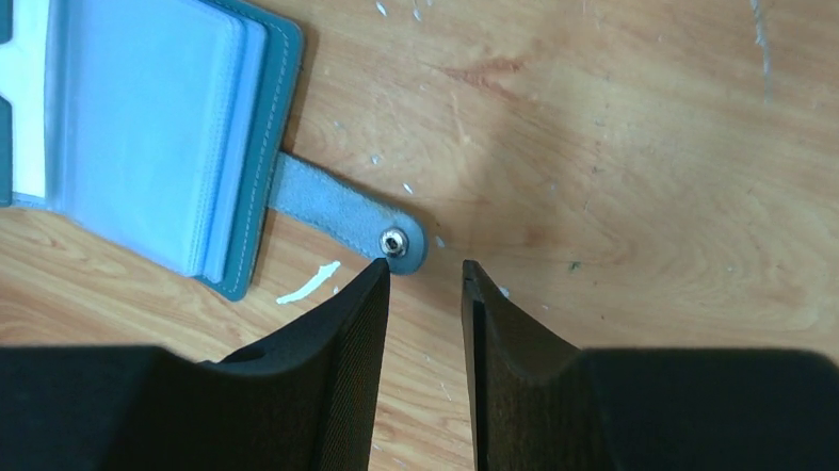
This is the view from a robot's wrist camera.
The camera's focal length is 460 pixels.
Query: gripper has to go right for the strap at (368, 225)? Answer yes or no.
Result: No
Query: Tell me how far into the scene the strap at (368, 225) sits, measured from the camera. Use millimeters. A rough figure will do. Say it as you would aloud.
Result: One hundred fifty-five millimetres
